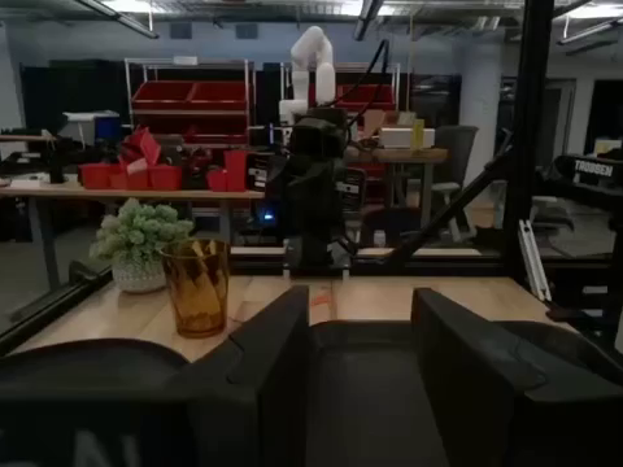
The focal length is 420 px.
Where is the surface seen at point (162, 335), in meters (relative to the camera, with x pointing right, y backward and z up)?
(-0.193, -0.554, -0.133)

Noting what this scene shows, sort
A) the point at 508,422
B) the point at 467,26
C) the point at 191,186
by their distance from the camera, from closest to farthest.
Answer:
the point at 508,422 → the point at 191,186 → the point at 467,26

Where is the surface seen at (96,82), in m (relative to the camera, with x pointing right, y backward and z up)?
(-2.356, -4.709, 1.660)

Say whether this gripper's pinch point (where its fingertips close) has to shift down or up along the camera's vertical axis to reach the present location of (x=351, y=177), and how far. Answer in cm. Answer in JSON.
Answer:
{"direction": "up", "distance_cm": 10.0}

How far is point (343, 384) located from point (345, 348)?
0.072 meters

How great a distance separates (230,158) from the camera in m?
2.234

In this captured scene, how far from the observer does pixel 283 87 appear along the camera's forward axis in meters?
4.306

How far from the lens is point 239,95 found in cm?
411.7

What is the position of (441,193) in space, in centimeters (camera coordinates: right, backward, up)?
(77.4, -246.2, 23.4)

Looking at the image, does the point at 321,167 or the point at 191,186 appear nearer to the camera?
the point at 321,167

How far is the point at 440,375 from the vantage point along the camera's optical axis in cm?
8.6

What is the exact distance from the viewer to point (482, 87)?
459.5cm

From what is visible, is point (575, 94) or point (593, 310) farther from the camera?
point (575, 94)

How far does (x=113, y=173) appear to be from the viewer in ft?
7.689

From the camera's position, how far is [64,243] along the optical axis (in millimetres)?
3967

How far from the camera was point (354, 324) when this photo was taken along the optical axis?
20.90 inches

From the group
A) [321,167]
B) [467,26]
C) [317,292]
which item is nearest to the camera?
[321,167]

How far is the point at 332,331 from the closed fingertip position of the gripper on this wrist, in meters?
0.424

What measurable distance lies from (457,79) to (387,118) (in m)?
2.334

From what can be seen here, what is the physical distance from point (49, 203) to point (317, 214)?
291.1 cm

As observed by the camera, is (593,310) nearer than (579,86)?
Yes

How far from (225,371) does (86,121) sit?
4402mm

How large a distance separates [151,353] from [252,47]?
4897mm

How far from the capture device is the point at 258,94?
14.166 feet

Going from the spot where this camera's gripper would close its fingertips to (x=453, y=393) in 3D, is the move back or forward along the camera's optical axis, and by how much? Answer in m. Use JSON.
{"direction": "back", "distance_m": 0.029}

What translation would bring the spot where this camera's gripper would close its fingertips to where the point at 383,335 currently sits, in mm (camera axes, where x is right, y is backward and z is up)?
(75, -409, -107)

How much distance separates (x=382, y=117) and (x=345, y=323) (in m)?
2.507
